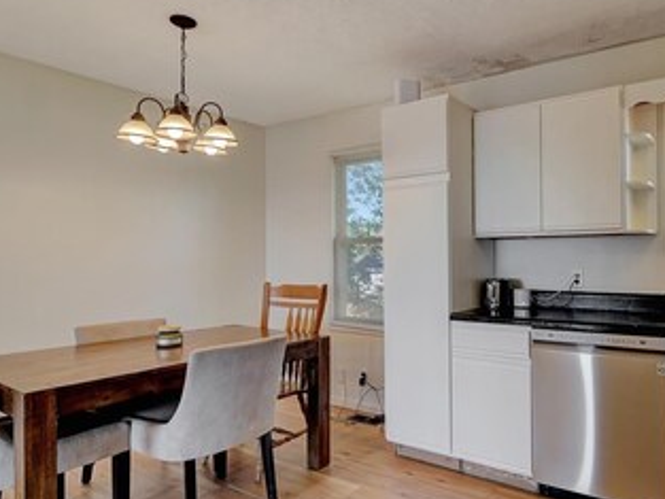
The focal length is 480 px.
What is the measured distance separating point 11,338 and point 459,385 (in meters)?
2.84

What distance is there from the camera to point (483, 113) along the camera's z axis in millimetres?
3029

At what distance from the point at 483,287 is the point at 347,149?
1802 mm

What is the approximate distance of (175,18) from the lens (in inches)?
111

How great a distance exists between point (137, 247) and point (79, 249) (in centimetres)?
40

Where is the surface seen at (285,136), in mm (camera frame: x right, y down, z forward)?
(-360, -1027, 4759)

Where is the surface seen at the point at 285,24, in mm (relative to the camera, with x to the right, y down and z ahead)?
(-208, -1224, 2842)

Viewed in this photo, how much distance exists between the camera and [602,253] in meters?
2.73

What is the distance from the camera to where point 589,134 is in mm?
2554

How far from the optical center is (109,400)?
208 centimetres

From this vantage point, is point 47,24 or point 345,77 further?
point 345,77

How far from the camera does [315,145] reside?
450 cm

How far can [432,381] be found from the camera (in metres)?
2.85

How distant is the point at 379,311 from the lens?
4.09 metres

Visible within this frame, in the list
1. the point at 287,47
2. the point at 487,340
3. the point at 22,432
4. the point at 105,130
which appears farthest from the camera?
the point at 105,130

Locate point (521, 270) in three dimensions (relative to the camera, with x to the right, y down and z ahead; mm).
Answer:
(1299, 153, 3071)

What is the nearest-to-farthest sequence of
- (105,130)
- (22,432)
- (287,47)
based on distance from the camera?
(22,432)
(287,47)
(105,130)

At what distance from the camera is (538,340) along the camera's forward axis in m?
2.40

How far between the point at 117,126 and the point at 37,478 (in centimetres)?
274

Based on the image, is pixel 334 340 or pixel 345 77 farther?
pixel 334 340

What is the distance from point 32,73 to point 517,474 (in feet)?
12.9

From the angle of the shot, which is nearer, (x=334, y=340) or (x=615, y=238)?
(x=615, y=238)

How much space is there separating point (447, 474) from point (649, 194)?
2.03 m
